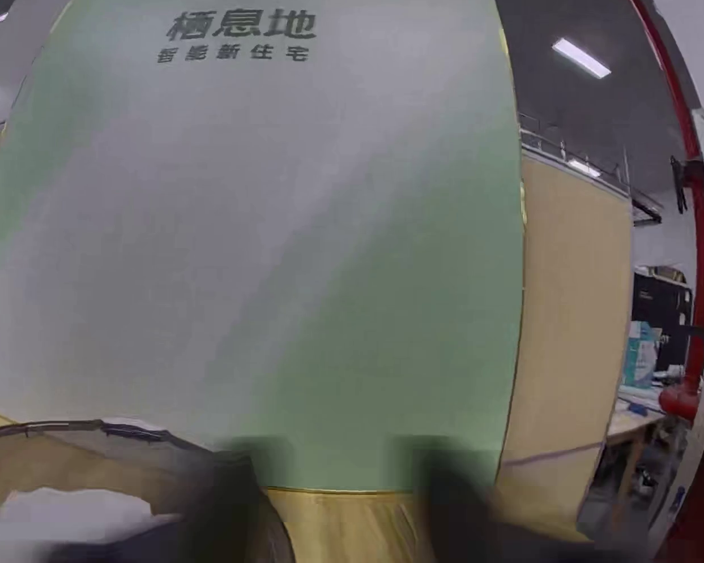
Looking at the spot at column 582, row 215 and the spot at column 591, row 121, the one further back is the spot at column 591, row 121.
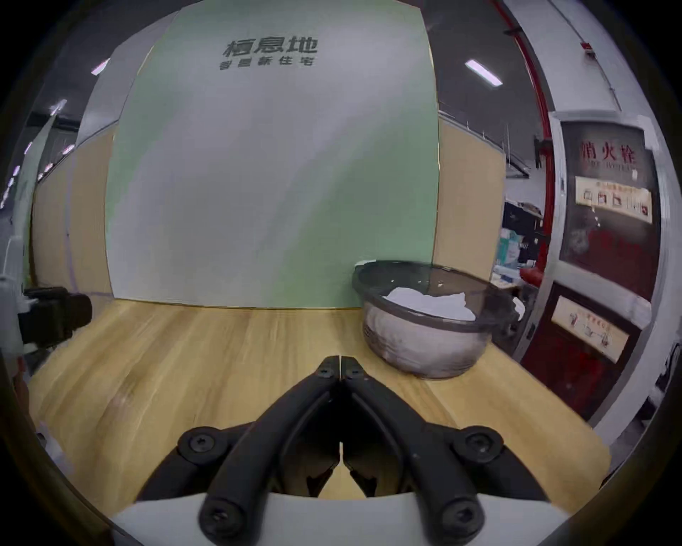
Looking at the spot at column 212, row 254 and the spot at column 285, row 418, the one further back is the spot at column 212, row 254.
